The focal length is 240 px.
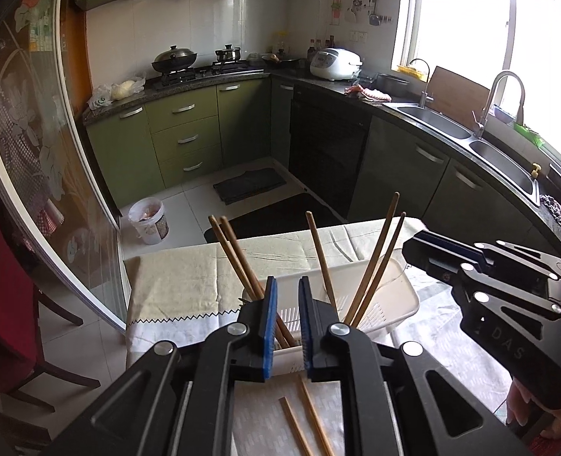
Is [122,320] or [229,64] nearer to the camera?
[122,320]

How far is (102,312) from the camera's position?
2.102 ft

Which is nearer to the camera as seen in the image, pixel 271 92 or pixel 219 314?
pixel 219 314

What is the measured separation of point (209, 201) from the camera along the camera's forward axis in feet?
5.28

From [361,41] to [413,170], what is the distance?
1.14 metres

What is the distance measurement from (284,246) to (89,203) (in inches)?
44.84

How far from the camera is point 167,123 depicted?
4.124 feet

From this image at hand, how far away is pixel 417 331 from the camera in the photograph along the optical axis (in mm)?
296

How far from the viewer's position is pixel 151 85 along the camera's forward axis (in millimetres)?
1268

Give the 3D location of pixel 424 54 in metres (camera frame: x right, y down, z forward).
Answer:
(0.909, -1.113, 0.980)

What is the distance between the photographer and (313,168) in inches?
57.02

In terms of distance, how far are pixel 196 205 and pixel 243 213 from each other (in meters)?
0.36

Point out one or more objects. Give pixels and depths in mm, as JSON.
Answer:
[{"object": "tablecloth", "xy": [181, 282], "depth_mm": 357}, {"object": "white bin", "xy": [147, 220], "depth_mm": 1205}, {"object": "white perforated basket", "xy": [398, 296], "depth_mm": 183}]

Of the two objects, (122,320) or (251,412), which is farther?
(122,320)

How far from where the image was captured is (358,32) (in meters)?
1.17

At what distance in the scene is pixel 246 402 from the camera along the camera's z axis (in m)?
0.23

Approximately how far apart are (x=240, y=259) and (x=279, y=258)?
245 millimetres

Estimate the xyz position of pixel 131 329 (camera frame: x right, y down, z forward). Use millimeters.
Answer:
(-232, 157, 287)
